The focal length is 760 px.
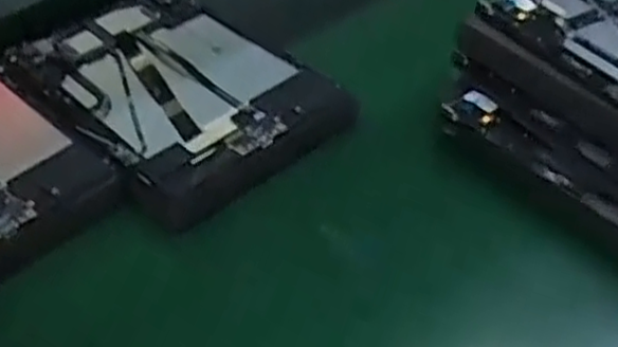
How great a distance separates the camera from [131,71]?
0.568 m

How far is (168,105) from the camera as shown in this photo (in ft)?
1.746

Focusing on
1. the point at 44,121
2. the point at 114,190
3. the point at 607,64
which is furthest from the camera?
the point at 44,121

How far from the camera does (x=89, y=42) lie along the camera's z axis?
60.1cm

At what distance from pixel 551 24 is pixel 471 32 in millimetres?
51

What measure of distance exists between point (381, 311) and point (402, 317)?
0.042 feet

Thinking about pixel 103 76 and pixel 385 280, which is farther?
pixel 103 76

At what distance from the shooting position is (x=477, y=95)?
0.483 m

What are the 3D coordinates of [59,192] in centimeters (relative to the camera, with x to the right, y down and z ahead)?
(-15.3, 1.1, 47.4)

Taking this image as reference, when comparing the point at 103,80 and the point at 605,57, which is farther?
the point at 103,80

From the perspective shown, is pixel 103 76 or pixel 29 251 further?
pixel 103 76

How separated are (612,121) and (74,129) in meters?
0.344

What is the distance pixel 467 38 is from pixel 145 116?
0.731 feet

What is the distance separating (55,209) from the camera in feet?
1.521

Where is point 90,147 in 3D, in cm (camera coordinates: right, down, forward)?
(-14.2, -1.7, 50.3)

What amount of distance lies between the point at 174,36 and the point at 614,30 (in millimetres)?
322

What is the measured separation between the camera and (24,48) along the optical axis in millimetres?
598

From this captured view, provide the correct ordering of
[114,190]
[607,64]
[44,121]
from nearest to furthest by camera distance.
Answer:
[607,64]
[114,190]
[44,121]

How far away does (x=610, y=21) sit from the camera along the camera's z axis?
45.9 cm

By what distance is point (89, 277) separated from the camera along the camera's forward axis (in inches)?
17.21

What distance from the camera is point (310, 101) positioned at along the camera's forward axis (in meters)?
0.512

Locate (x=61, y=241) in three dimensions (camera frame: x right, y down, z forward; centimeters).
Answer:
(-14.3, 3.9, 44.7)

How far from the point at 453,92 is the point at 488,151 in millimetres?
51
